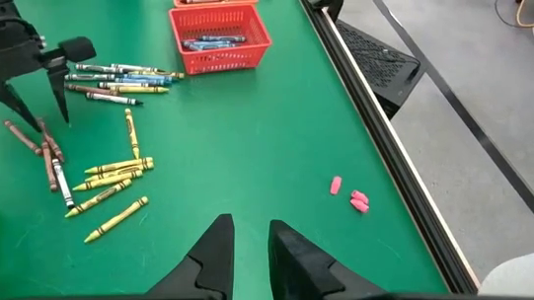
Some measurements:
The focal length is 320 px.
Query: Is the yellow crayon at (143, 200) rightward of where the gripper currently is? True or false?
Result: false
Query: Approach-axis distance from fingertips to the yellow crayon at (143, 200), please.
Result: 28.3 centimeters
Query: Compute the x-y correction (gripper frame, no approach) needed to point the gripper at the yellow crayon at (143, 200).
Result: left: 11.7 centimeters; down: 12.6 centimeters
